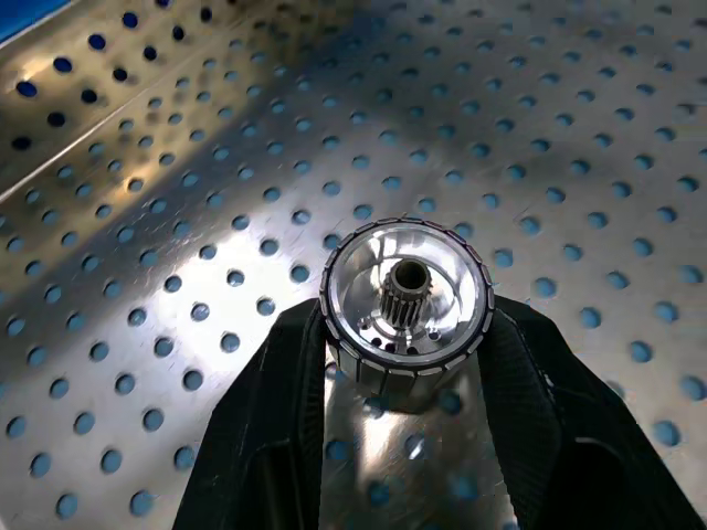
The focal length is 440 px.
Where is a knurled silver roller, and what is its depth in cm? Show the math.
Pixel: (405, 293)
Edge pixels: (339, 246), (463, 361)
Apparent size = √((463 − 339)² + (361 − 246)²) = 169 px
Actual size ≈ 3.6 cm
Distance = focal length × actual size / apparent size = 440 × 3.6 / 169 = 9.4 cm
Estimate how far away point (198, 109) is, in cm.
17.7
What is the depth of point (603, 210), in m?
0.143
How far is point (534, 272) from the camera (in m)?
0.136
